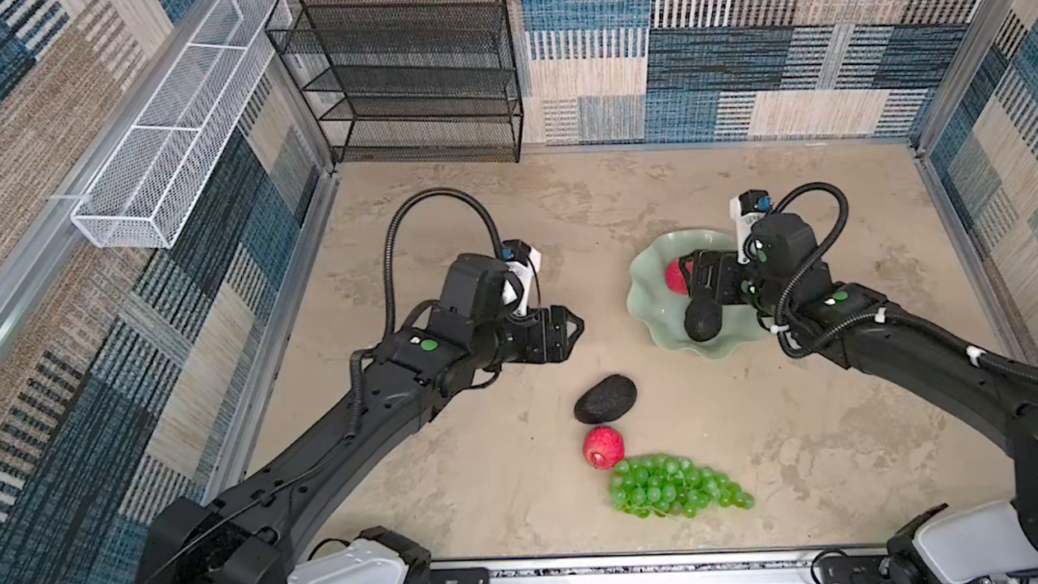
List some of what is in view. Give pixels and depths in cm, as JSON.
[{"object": "green grape bunch", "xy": [643, 485], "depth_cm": 80.2}, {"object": "black wire shelf rack", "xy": [390, 69], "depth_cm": 112.2}, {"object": "white wire mesh basket", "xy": [146, 197], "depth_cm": 71.4}]
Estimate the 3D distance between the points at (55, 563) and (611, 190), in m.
0.877
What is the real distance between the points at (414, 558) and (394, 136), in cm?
81.0
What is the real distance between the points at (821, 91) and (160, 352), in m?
1.133
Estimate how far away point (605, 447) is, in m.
0.816
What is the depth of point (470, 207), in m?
0.711
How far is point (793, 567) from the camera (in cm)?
79.0
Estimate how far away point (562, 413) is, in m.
0.901
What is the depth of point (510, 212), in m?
1.152
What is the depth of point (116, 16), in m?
0.745
